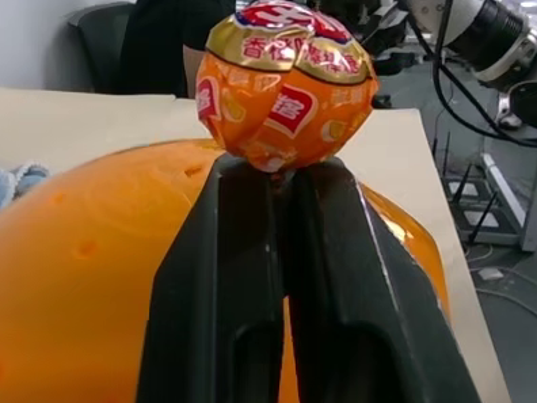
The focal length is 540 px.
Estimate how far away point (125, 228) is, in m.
0.109
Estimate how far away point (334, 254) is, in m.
0.064
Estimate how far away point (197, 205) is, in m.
0.074
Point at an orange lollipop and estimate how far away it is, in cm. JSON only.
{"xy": [285, 78], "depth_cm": 7.5}
